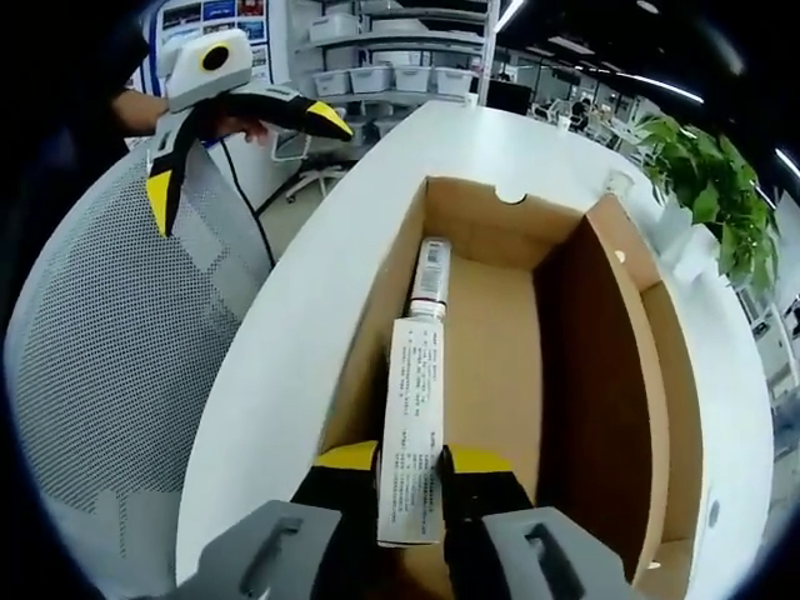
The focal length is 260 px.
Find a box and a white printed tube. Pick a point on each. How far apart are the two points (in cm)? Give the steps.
Box: pixel (563, 325), depth ≈ 20.1 cm
White printed tube: pixel (431, 280), depth ≈ 20.9 cm
Difference in the image plane ≈ 11.9 cm
Depth difference = 20.9 − 20.1 = 0.8 cm
Distance = √(difference in the image plane² + depth difference²) = √(11.9² + 0.8²) = 11.9 cm
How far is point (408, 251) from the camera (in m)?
0.193
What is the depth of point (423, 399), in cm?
12.1
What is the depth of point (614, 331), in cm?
13.7
